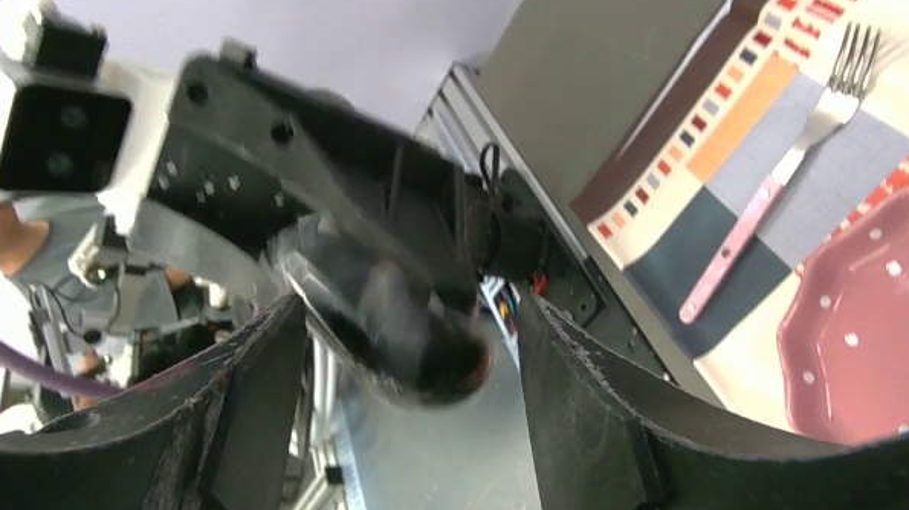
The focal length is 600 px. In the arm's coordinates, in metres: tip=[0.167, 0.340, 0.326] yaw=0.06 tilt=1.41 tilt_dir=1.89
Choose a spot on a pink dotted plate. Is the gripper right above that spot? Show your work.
Pink dotted plate: pixel (847, 339)
Where the gripper would land: (412, 307)
Error right in the image ≈ -0.021 m, after correcting for the viewing angle (in raw pixels, the point is right of the landing spot)
Error up in the image ≈ 0.031 m, after correcting for the viewing angle (in raw pixels, the point is below the landing spot)
Image right, in the arm's axes = (cos(yaw), sin(yaw)) = (cos(0.06), sin(0.06)) = (0.998, 0.060)
Image up, in the arm's axes = (-sin(yaw), cos(yaw)) = (-0.060, 0.998)
Move = error right * image right + error up * image up = -0.021 * (0.998, 0.060) + 0.031 * (-0.060, 0.998) = (-0.023, 0.030) m
New position = tip + move = (0.167, 0.340) + (-0.023, 0.030) = (0.144, 0.370) m
Distance to move = sqrt((-0.023)^2 + 0.030^2) = 0.038 m
Lined up (within 0.02 m)? 0.038 >= 0.02, so no
